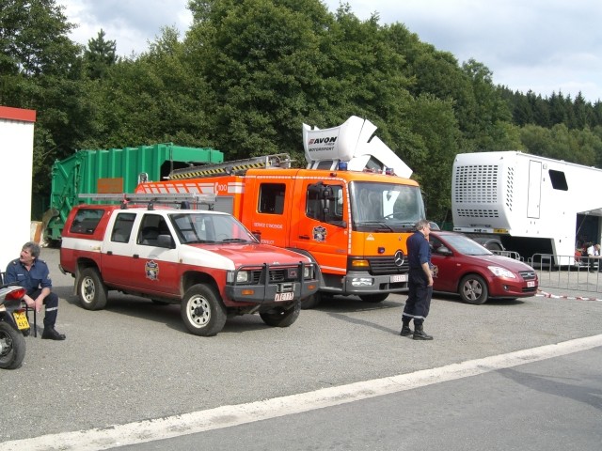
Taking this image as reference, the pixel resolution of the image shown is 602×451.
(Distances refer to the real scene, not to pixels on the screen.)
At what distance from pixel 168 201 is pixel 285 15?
53.4ft

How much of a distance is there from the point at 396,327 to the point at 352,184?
272 centimetres

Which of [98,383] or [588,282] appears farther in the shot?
[588,282]

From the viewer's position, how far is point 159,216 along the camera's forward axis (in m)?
10.5

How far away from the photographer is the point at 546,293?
16953mm

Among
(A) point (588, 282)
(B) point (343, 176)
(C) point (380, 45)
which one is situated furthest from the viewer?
(C) point (380, 45)

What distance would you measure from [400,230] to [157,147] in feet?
29.2

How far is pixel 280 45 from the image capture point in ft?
85.3

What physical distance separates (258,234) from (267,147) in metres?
13.1

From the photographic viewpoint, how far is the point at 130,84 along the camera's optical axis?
3353 centimetres

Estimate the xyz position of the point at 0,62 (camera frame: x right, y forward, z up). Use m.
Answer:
(-10.90, 23.48, 5.92)

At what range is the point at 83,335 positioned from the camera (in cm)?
928

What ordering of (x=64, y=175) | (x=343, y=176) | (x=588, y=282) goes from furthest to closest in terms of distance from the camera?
(x=64, y=175) > (x=588, y=282) > (x=343, y=176)

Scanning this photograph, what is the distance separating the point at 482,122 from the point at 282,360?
47.8 metres

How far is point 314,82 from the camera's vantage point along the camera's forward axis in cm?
2603

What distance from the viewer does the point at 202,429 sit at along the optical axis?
5.71 m

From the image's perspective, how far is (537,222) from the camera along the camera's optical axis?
22750 millimetres

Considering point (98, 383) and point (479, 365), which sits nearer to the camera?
point (98, 383)

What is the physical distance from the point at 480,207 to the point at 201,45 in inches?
662

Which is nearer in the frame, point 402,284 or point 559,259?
point 402,284

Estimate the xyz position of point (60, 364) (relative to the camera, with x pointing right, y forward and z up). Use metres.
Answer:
(-2.83, 7.62, -1.63)

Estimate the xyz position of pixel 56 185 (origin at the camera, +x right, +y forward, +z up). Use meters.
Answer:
(-8.87, 23.53, 1.45)

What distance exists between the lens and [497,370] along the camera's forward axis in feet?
27.4
